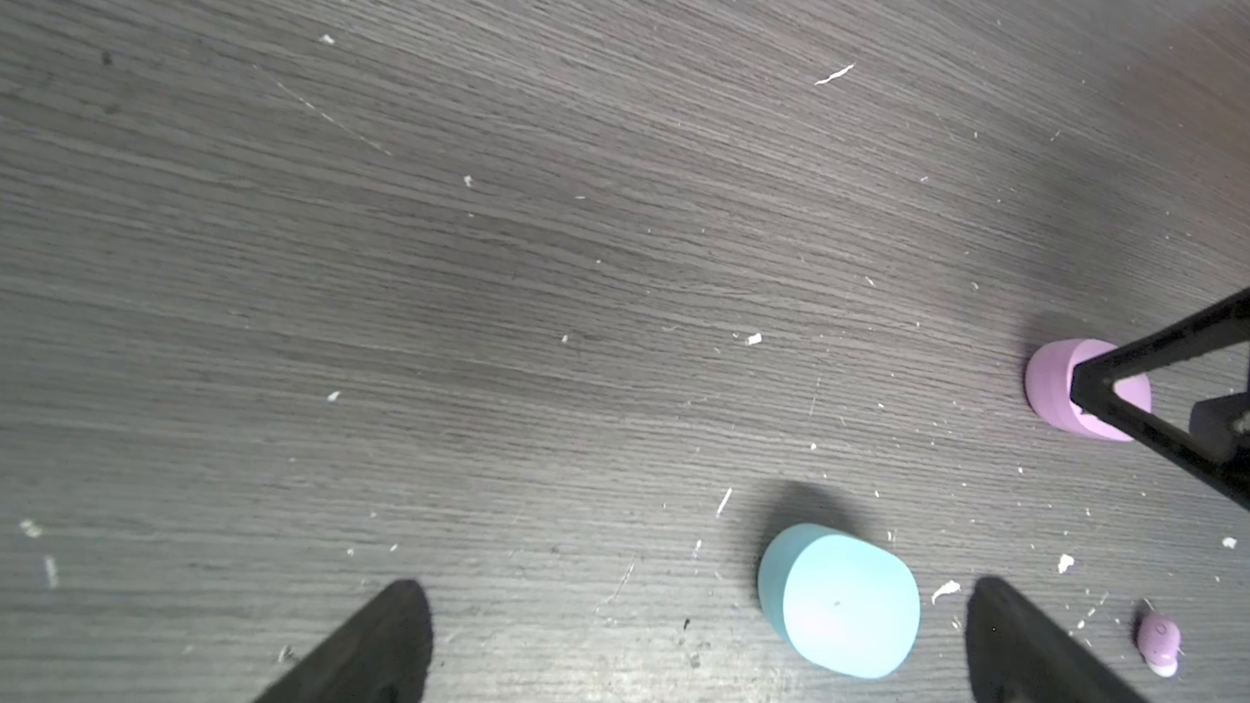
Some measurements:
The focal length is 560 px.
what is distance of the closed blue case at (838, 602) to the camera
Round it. Estimated at 19 cm.
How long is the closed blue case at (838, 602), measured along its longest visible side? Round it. I make the closed blue case at (838, 602) about 6 cm.
